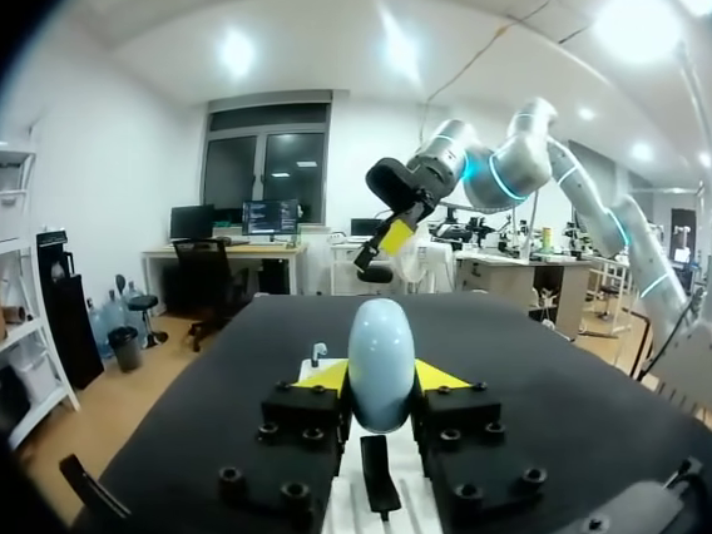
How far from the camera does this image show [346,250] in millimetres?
2231

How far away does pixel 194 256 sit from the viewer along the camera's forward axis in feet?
5.199

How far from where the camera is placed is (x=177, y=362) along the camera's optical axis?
55.88 inches

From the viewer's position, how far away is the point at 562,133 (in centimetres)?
250.9

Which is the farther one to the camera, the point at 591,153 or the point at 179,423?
the point at 591,153

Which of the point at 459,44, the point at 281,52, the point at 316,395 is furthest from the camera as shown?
the point at 281,52

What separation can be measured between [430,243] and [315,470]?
49.12 inches

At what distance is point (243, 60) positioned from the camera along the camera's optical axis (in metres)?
1.682

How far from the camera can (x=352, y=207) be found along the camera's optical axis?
2709mm

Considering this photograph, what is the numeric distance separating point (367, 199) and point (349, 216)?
260 millimetres

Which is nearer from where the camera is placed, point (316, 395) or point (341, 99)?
point (316, 395)

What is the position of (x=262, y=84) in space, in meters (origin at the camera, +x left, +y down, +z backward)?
(1.050, -1.926, -2.201)

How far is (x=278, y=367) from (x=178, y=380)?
6.14 inches

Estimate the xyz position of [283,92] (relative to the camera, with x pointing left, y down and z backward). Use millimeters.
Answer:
(879, -1993, -2474)

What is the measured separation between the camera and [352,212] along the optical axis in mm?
2715

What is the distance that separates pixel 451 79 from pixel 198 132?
2.942 meters

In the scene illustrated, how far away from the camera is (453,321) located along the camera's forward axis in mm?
531

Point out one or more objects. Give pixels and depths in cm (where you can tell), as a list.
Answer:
- pale blue rounded earbud case (381, 362): 8.9 cm
- white flat stand board (387, 527)
